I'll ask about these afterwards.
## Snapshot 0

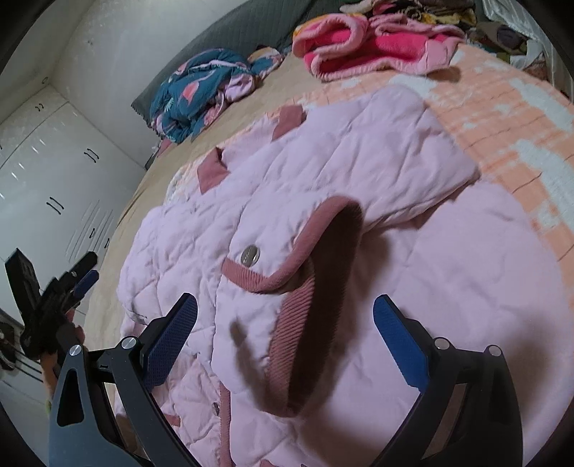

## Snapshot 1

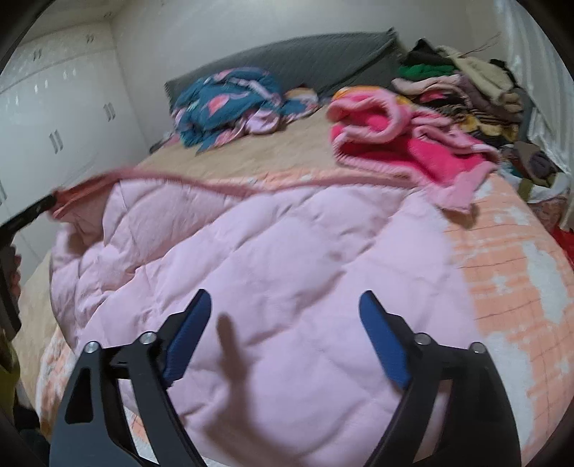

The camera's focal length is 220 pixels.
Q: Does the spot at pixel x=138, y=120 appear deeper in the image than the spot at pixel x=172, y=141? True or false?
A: true
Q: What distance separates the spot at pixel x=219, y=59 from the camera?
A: The distance from the camera to the spot at pixel x=219, y=59 is 153.1 cm.
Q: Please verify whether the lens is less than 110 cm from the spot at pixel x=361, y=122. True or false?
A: true
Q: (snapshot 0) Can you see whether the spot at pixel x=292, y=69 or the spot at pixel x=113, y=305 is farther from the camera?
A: Checking the spot at pixel x=292, y=69 against the spot at pixel x=113, y=305, the farther from the camera turns out to be the spot at pixel x=292, y=69.
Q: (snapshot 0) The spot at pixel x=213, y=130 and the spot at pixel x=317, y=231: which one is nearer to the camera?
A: Comparing the spot at pixel x=213, y=130 with the spot at pixel x=317, y=231, the nearer to the camera is the spot at pixel x=317, y=231.
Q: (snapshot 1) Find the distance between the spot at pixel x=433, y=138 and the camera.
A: From the lens, the spot at pixel x=433, y=138 is about 40.2 cm away.
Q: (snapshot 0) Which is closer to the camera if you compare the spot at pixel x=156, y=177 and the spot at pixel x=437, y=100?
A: Measured from the camera, the closer of the spot at pixel x=156, y=177 and the spot at pixel x=437, y=100 is the spot at pixel x=437, y=100.
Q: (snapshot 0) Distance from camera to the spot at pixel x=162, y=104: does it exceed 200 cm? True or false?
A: false
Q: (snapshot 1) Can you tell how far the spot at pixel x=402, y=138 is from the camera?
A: As far as I can tell, the spot at pixel x=402, y=138 is 42.7 cm from the camera.
